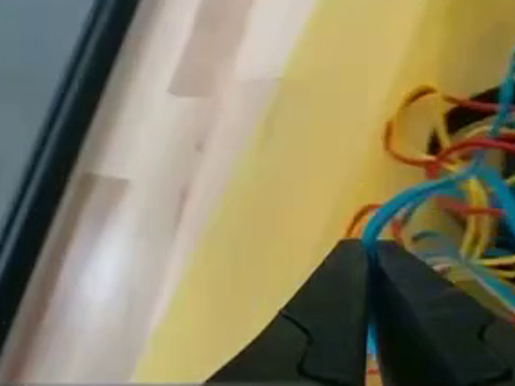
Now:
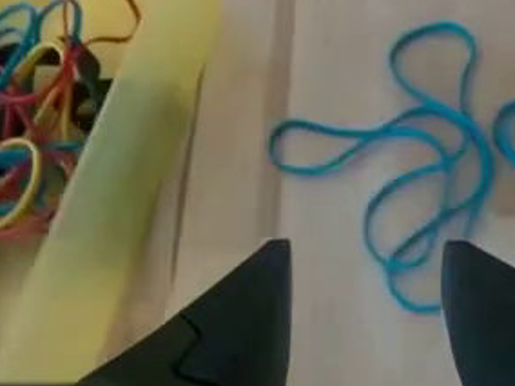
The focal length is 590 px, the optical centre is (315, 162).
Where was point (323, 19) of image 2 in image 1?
out of view
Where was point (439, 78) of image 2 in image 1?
out of view
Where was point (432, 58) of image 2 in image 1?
out of view
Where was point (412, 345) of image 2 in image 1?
out of view
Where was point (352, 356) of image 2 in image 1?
out of view
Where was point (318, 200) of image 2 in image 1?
out of view
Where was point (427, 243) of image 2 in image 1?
out of view
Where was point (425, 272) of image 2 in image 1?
out of view
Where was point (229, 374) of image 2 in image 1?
on the gripper
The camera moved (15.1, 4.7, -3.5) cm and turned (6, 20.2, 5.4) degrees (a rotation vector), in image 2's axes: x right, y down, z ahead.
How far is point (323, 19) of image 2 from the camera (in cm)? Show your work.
Match in image 1: out of view, so can't triangulate
Depth ≈ 29.3 cm
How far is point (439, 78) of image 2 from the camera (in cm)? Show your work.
Match in image 1: out of view, so can't triangulate
Depth ≈ 26.7 cm
